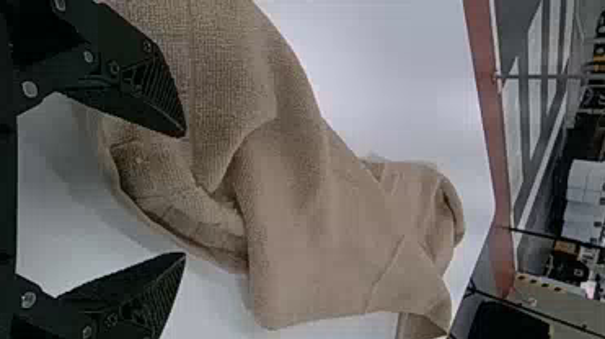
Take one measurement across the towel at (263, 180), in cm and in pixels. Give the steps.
Actual size ≈ 14.0 cm
Endpoints: (196, 254), (322, 116)
Apparent size = √((322 - 196)² + (254 - 116)²) = 187 px
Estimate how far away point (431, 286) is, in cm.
53.1
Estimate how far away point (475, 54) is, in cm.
282.2
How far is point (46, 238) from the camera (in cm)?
18.6
